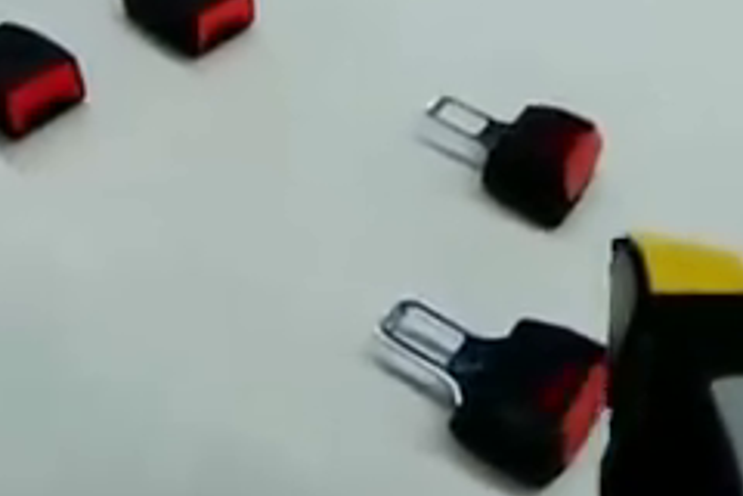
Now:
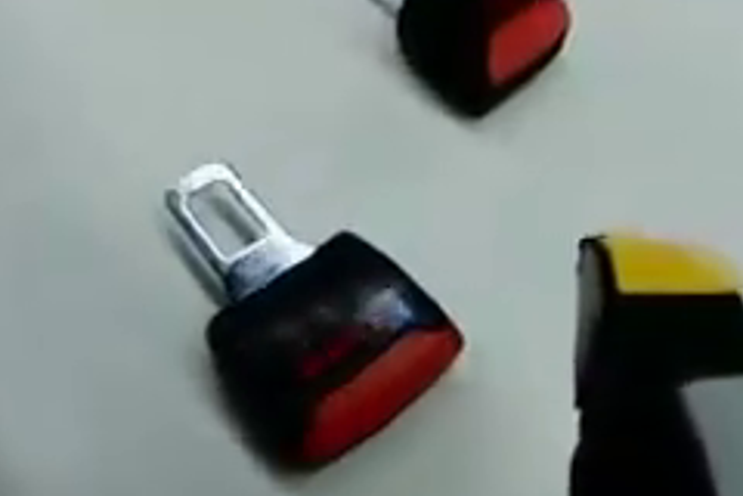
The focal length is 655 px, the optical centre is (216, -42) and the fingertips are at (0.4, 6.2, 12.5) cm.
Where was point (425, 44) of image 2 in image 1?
[507, 181]
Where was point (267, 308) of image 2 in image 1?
[496, 382]
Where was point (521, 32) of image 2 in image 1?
[580, 159]
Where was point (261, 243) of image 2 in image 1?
[464, 341]
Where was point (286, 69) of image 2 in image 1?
[406, 218]
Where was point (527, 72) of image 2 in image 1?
[584, 187]
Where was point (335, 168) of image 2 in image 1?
[474, 283]
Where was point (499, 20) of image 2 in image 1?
[567, 154]
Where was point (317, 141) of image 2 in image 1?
[452, 266]
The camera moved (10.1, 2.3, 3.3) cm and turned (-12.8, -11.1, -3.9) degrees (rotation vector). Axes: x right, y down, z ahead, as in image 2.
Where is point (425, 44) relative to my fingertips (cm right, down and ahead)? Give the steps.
Match in image 1: (507, 181)
Lens distortion: too large to triangulate
Depth by eye ≈ 20.6 cm
Right of the camera ≈ 6.9 cm
Down from the camera ≈ 2.8 cm
From the fingertips = (right, down, depth) − fingertips = (6.9, 2.8, 20.6) − (0.4, 6.2, 12.5) = (6.5, -3.4, 8.1) cm
Would the fingertips close on that exact spot? no
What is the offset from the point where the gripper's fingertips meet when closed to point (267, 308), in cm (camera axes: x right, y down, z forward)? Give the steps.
Match in image 1: (496, 382)
Lens distortion: too large to triangulate
Depth by eye ≈ 13.6 cm
Right of the camera ≈ 1.2 cm
Down from the camera ≈ 8.1 cm
From the fingertips = (right, down, depth) − fingertips = (1.2, 8.1, 13.6) − (0.4, 6.2, 12.5) = (0.8, 1.9, 1.1) cm
Would the fingertips close on that exact spot? no
